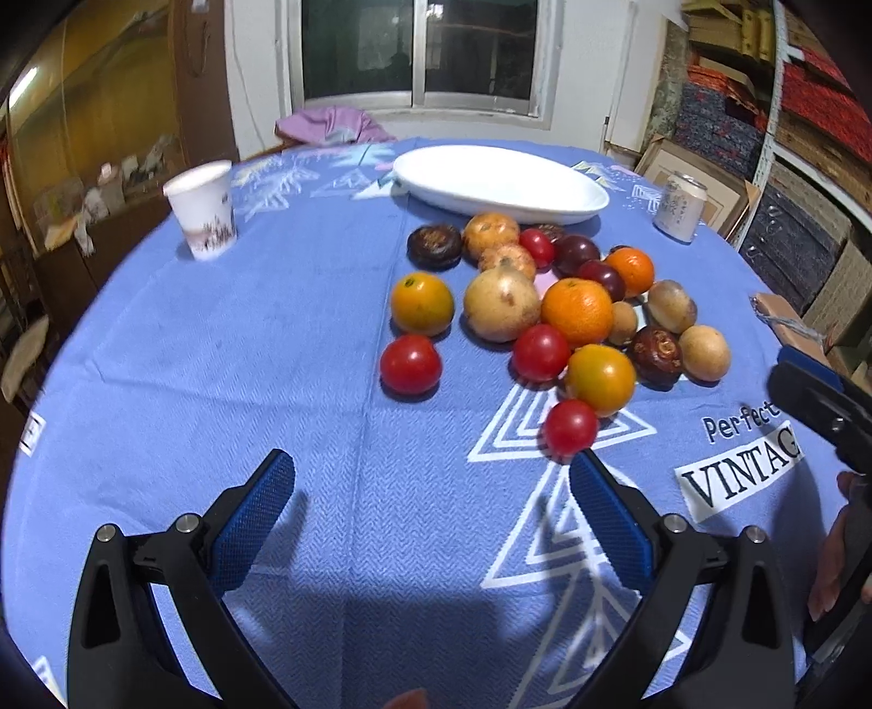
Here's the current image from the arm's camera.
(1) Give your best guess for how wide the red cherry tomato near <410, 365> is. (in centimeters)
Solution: 3.0
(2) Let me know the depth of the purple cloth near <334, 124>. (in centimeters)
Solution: 89.9
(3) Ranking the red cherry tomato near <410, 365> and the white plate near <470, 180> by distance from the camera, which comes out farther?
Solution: white plate
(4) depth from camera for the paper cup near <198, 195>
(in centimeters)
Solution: 22.2
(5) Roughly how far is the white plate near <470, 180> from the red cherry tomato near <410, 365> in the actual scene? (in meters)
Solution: 0.334
